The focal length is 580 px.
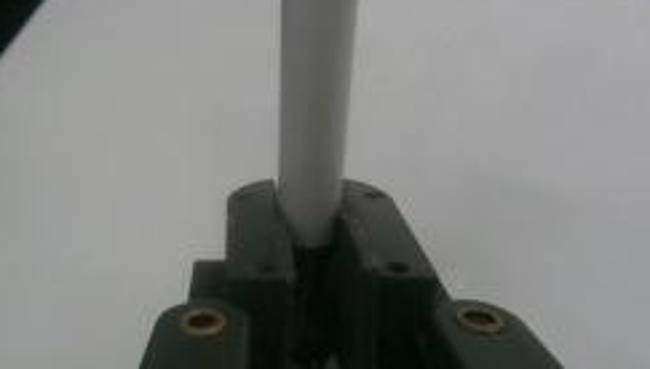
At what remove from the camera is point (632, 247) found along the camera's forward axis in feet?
0.40

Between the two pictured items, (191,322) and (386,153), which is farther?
(386,153)

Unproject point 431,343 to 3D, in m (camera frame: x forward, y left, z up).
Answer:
(0.073, -0.013, -0.020)

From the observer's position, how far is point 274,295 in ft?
0.25

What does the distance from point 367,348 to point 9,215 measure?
0.477 feet

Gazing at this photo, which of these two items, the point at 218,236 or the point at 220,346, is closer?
the point at 220,346

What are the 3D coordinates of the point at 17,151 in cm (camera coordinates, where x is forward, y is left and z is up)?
(19.0, 10.6, 1.2)

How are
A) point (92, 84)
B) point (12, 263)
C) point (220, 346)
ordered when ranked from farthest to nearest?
1. point (92, 84)
2. point (12, 263)
3. point (220, 346)

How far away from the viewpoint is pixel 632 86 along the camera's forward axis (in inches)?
5.48

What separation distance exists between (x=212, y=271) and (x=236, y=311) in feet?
0.05

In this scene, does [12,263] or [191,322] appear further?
[12,263]

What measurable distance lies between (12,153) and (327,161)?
147mm

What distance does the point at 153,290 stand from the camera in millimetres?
148

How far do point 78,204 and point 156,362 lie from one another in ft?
0.40

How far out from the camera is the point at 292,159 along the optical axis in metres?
0.09

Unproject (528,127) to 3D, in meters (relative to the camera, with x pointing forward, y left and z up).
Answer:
(0.142, -0.047, 0.013)

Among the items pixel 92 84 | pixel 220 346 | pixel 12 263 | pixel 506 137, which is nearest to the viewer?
pixel 220 346

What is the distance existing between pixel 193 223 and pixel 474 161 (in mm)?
73

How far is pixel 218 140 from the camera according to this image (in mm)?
166

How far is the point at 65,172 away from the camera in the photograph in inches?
7.03

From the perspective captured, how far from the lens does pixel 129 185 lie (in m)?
0.17

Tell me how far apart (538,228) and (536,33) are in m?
0.05

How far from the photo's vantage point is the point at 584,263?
12.4 centimetres
